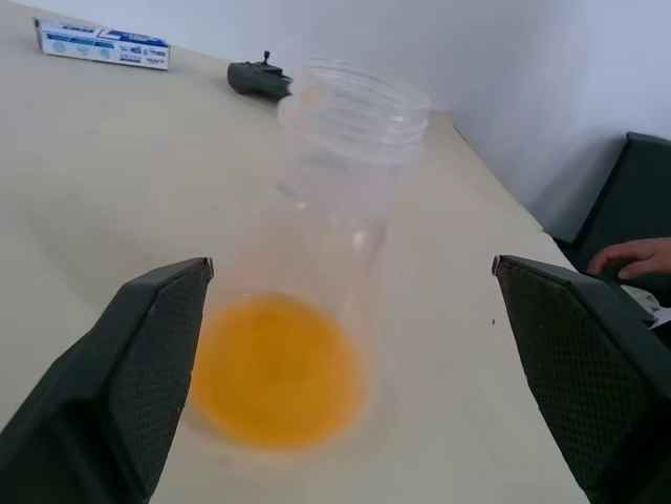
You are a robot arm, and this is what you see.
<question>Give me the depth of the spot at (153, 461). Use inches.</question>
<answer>roughly 2.7 inches</answer>
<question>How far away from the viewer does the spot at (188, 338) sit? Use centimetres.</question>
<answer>roughly 8.6 centimetres</answer>
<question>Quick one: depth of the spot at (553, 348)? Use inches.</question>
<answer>roughly 3.0 inches</answer>
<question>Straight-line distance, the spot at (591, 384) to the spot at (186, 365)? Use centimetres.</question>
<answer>roughly 7.3 centimetres</answer>
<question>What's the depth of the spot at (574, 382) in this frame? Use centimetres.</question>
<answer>roughly 7.0 centimetres</answer>
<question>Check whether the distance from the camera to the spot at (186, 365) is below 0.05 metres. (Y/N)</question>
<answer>N</answer>
